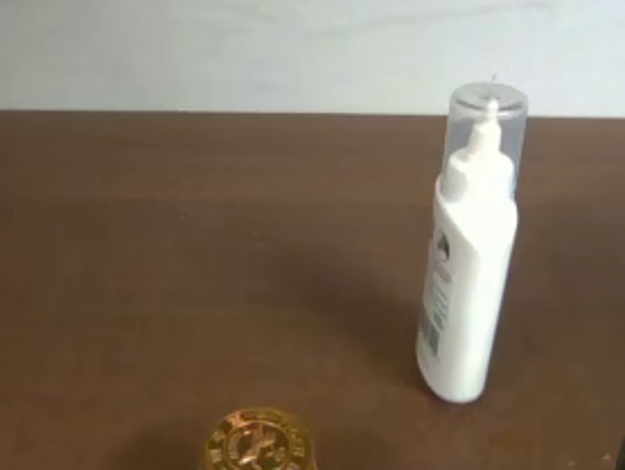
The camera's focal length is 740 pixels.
Would the centre of the photo get closer to the white squeeze bottle located at (477,222) if the white squeeze bottle located at (477,222) were nudged slightly rightward? Answer in JSON.
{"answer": "no"}
If I flick the white squeeze bottle located at (477,222) sideways toward whichever left-or-right border of the image is farthest, does it go left or right? Answer in JSON.
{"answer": "left"}
